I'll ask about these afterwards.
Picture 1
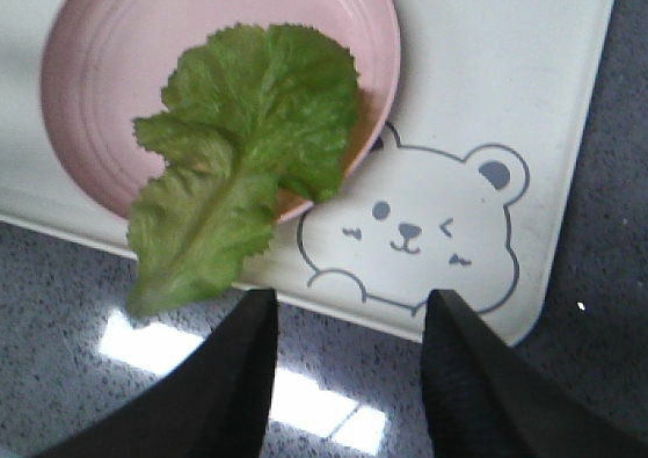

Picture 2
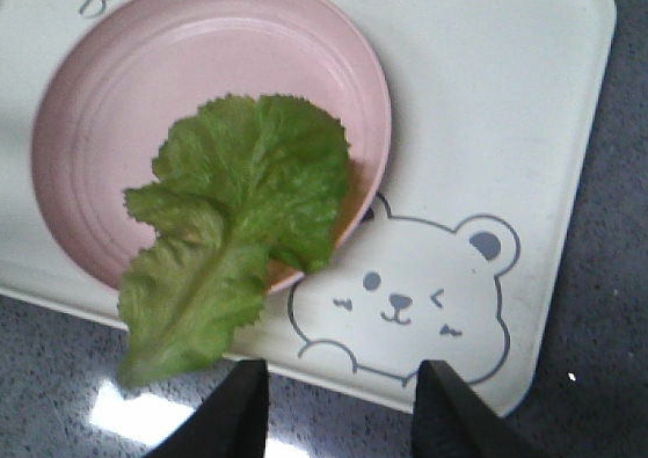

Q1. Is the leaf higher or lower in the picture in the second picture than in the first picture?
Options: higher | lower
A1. lower

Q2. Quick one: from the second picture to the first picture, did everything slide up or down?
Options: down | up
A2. up

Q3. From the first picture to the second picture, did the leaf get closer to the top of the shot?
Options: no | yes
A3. no

